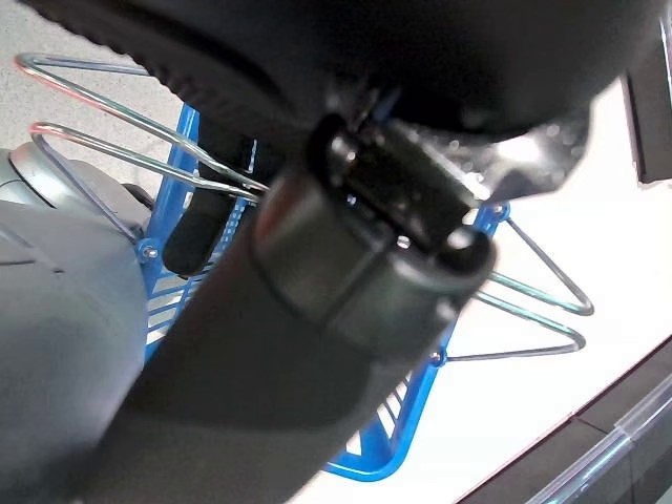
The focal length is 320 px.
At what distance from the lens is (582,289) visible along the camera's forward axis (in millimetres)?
904

